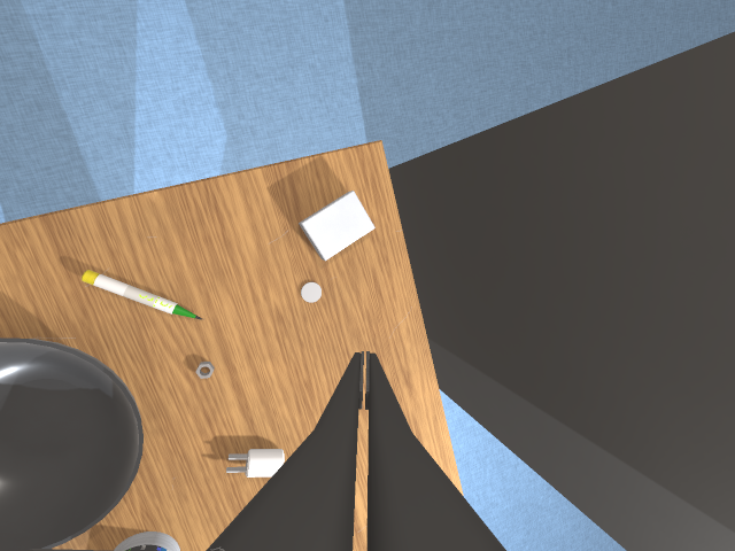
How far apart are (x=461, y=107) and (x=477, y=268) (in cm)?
78.0

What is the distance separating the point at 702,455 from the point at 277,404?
52.4 cm

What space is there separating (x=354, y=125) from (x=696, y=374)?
1.082 metres

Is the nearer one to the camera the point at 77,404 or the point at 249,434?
the point at 77,404

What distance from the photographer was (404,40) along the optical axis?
4.053ft

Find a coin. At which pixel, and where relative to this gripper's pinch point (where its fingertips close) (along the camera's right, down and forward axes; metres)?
(311, 292), offset (-0.052, -0.011, 0.233)

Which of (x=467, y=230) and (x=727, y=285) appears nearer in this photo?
(x=727, y=285)

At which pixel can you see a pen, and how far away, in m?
(136, 294), 0.300 m

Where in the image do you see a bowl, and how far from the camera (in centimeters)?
(61, 442), 30.3 centimeters

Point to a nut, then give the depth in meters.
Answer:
[204, 374], 0.330 meters

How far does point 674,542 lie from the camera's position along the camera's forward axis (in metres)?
0.542

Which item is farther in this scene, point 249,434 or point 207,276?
point 249,434

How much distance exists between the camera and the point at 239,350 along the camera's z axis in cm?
34.1

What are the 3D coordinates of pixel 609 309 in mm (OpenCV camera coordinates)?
(343, 48, 528)

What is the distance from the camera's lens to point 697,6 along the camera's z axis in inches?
62.98

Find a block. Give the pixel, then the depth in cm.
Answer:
[337, 225], 33.2 cm

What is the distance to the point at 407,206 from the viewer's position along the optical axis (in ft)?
3.510

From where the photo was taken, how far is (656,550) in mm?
579

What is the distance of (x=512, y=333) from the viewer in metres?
0.767

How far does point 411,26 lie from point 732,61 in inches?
44.21

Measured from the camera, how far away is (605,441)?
2.004ft

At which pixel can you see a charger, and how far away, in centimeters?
(258, 463), 33.9 centimeters

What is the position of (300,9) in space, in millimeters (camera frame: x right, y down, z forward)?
(-204, -806, 1127)
